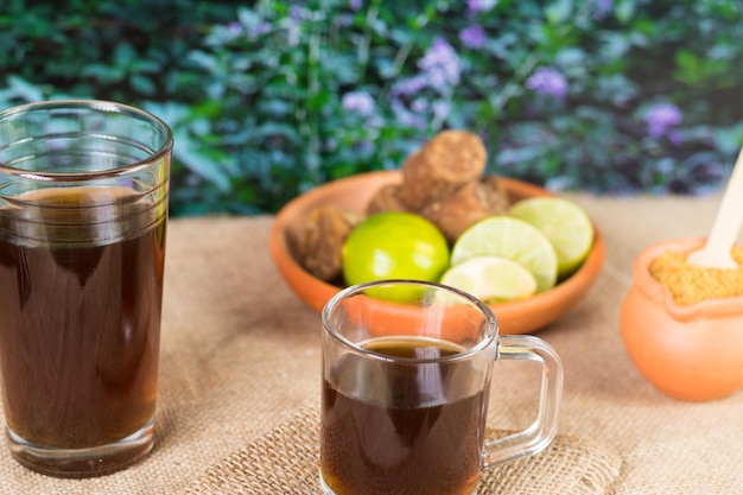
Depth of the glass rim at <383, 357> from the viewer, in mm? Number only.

599

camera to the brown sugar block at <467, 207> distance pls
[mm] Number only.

808

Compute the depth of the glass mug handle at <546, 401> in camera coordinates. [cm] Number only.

66

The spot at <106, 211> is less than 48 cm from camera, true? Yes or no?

No

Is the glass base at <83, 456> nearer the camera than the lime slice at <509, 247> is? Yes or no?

Yes

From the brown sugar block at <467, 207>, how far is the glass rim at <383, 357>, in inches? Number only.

9

